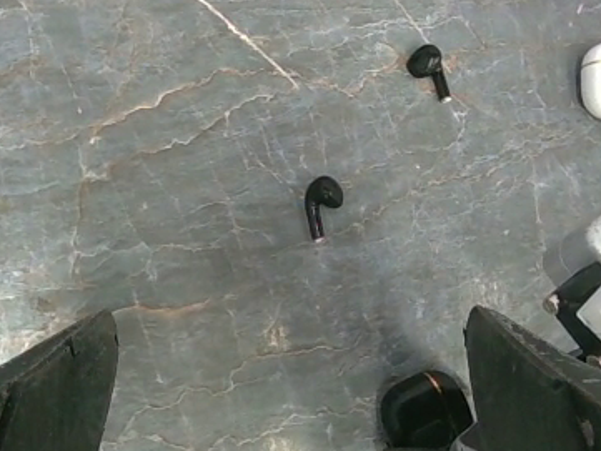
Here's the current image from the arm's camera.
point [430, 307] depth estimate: 34 centimeters
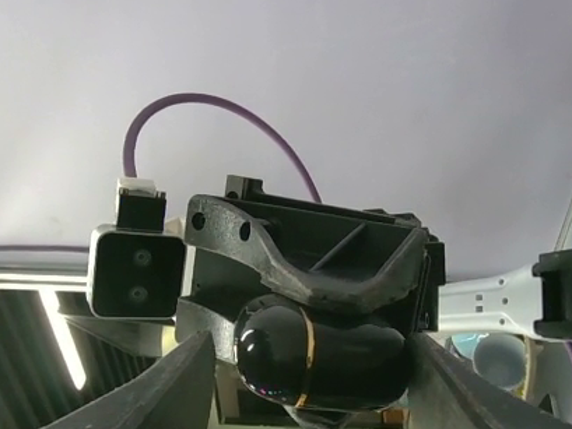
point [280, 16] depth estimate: 63 centimeters
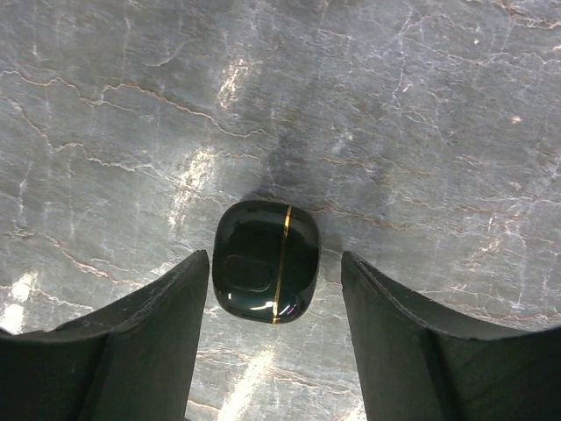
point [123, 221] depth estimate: 16 centimeters
